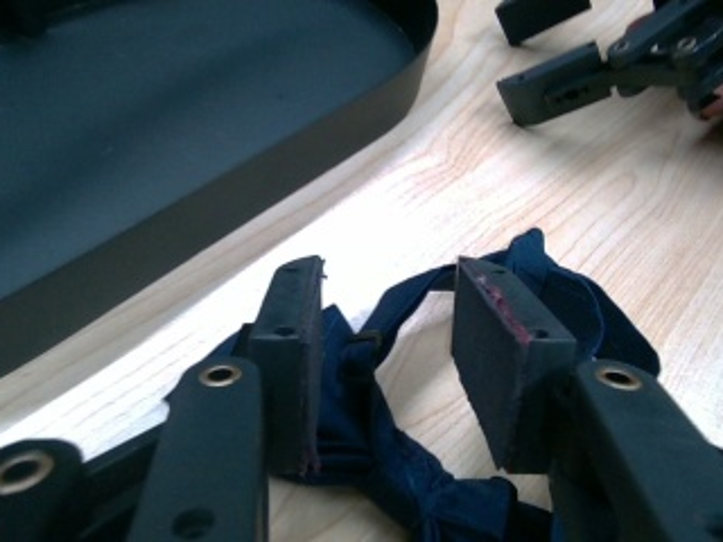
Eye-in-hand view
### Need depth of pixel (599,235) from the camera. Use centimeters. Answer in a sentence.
From the lens, pixel (599,235) is about 19 cm away.

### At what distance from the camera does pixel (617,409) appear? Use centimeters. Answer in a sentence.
Pixel (617,409) is at a depth of 6 cm.

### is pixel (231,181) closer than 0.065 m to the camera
no

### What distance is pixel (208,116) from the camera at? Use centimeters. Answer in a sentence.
Looking through the camera, pixel (208,116) is about 19 cm away.

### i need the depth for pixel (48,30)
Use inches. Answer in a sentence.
Pixel (48,30) has a depth from the camera of 8 in.

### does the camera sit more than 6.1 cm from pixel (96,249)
yes

